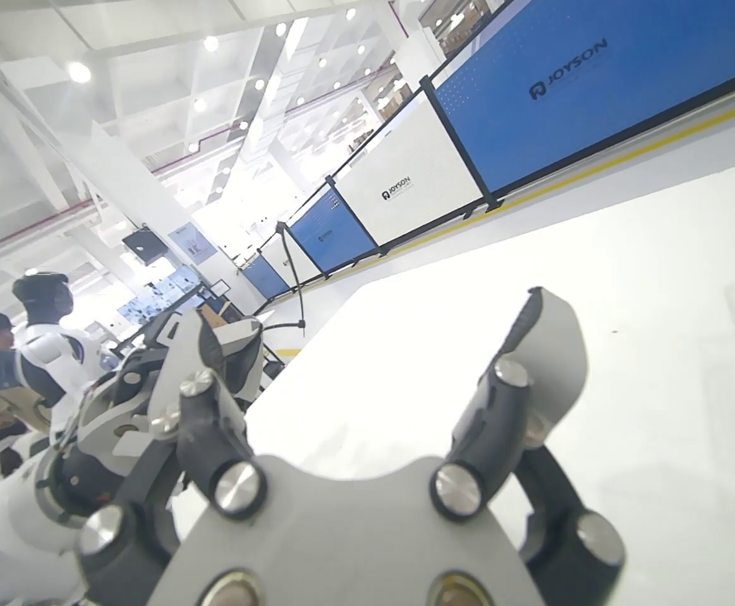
Query: Can you tell how far the spot at pixel (564, 11) is from the camera?
A) 3.4 m B) 2.3 m C) 1.5 m D) 5.1 m
Result: C
Query: Which has the larger depth value, the spot at pixel (67, 249) or the spot at pixel (502, 226)?
A) the spot at pixel (502, 226) B) the spot at pixel (67, 249)
Result: B
Query: nearer the camera? the spot at pixel (612, 488) or the spot at pixel (64, 187)
A) the spot at pixel (64, 187) B) the spot at pixel (612, 488)
Result: B
Query: Tell me the distance between the spot at pixel (612, 488) and the spot at pixel (67, 249).
A) 40.3 m B) 15.1 m C) 24.6 m D) 9.2 m
Result: D
Query: Find the depth of the spot at pixel (85, 230).
A) 6.0 m B) 0.8 m C) 3.0 m D) 1.5 m
Result: A
Query: From the camera, how far is the spot at pixel (239, 31)?
A) 11.4 m B) 24.2 m C) 5.4 m
Result: C
